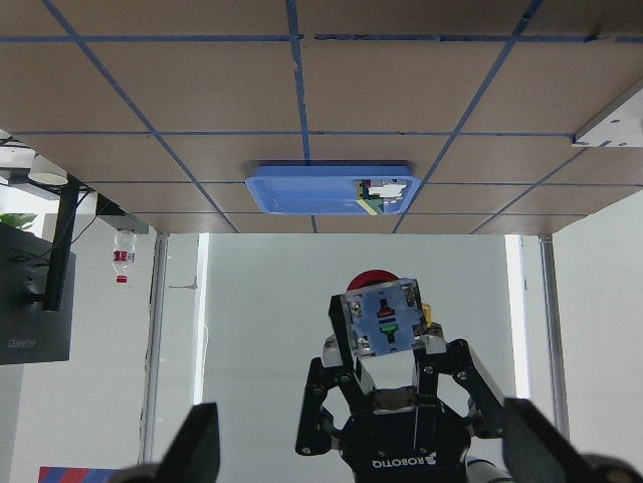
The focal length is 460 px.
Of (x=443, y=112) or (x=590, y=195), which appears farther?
(x=590, y=195)

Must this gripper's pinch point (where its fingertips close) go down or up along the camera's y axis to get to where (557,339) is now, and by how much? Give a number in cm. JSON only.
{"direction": "down", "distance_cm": 25.9}

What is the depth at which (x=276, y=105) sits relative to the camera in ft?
2.134

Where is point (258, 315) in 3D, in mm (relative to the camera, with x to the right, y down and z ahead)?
(-374, 420, 2535)

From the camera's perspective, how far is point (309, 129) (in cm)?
72.8

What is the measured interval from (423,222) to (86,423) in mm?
2298

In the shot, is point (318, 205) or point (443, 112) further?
point (318, 205)

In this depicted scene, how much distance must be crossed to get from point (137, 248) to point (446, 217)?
3.408 feet

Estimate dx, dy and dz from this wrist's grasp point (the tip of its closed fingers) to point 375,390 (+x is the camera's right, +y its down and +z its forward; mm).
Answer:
(21, 41, 149)

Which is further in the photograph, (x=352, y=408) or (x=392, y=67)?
(x=392, y=67)

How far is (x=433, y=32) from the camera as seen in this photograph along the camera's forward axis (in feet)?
1.627

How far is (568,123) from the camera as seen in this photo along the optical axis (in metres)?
0.704

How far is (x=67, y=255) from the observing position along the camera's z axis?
3.854ft

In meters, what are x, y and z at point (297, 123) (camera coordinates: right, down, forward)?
(-0.045, -0.175, 0.708)

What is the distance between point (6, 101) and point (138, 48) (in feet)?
0.840

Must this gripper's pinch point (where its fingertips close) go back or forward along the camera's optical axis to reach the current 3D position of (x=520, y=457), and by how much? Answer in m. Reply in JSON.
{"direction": "back", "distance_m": 0.028}

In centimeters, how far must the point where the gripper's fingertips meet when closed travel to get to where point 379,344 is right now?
10.7

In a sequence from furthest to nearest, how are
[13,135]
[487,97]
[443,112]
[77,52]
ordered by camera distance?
[13,135] → [443,112] → [487,97] → [77,52]

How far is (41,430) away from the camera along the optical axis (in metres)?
2.570

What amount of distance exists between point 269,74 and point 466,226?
3.113 feet

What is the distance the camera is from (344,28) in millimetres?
490

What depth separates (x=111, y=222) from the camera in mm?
1355

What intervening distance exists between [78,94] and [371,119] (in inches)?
15.92

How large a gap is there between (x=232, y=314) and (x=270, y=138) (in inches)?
75.83

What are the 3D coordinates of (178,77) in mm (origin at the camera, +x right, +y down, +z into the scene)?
(-187, -201, 582)

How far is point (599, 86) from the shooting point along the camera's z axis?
600mm

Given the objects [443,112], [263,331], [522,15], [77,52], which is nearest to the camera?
[522,15]
